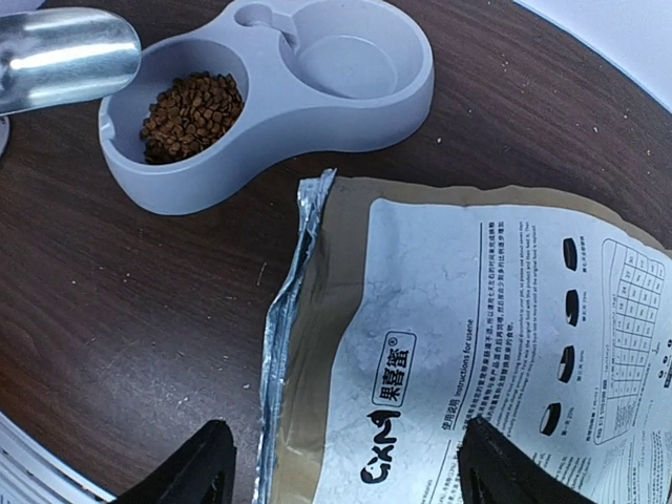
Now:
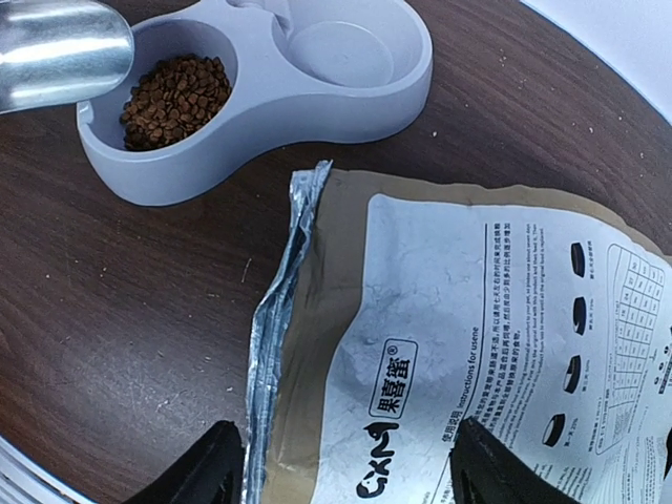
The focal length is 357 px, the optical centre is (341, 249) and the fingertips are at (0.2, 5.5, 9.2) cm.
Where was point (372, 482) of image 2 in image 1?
[375, 468]
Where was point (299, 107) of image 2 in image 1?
[307, 119]
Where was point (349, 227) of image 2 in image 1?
[351, 229]
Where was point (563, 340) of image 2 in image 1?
[556, 331]
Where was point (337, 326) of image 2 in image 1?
[340, 319]
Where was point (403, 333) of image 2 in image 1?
[403, 326]
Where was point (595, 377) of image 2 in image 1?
[591, 367]
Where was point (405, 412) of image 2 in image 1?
[406, 400]
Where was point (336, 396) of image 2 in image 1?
[341, 384]
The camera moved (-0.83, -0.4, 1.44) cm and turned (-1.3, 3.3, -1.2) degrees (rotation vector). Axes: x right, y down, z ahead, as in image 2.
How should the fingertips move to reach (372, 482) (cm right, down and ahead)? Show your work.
Same point in image 1: (375, 468)
Lens distortion: too large to triangulate
Estimated depth ≈ 14.0 cm
Right of the camera ≈ 1.4 cm
Down from the camera ≈ 10.7 cm
Offset = (right, down, depth) − fingertips = (1.4, 10.7, 14.0) − (0.2, 5.5, 9.2) = (1.2, 5.2, 4.8) cm
Between the fingers? no
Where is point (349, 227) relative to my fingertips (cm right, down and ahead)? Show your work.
Same point in image 1: (351, 229)
Lens distortion: small
Without the rotation = (351, 229) rotated by (1.3, -3.3, 1.2) degrees = (331, 221)
Parallax in x = 331 − 349 = -18 px
Pixels from centre = 331 − 341 = -10 px
Depth = (focal length × move right − pixels from centre × move ahead) / parallax = (357 × (-0.83) − (-10) × 1.44) / (-18) = (-296.31 − (-14.4)) / (-18) = -281.91 / (-18) = 15.7 cm
Right of the camera = (x − centre x) × depth / focal length = (349 − 341) × 15.7 / 357 = 0.4 cm
Down from the camera = (y − centre y) × depth / focal length = (227 − 249) × 15.7 / 357 = -1.0 cm
Offset = (right, down, depth) − fingertips = (0.4, -1.0, 15.7) − (0.2, 5.5, 9.2) = (0.2, -6.5, 6.5) cm
Between the fingers? no
